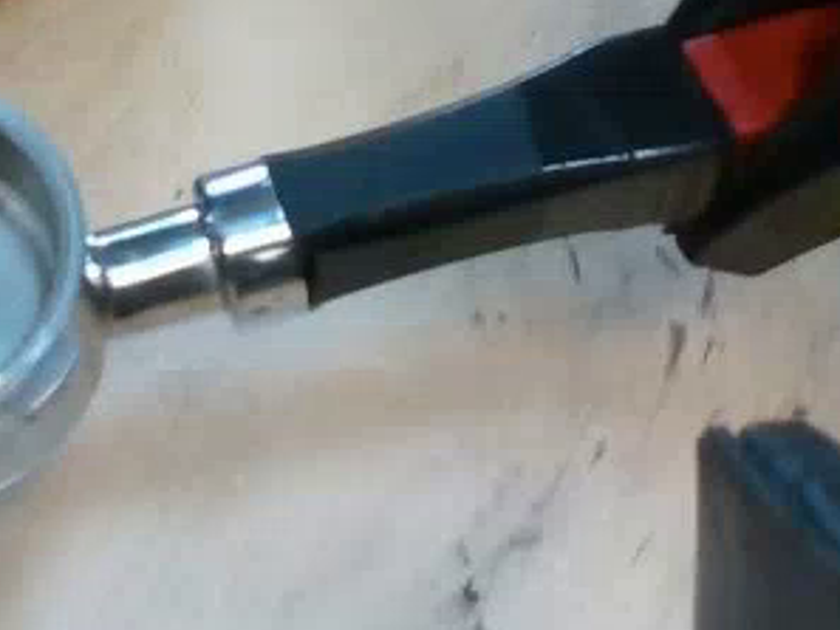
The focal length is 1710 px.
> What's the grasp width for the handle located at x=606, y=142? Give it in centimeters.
2.4 centimeters.
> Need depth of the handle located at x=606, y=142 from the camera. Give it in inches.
10.5 inches.
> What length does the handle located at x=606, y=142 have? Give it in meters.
0.070 meters.
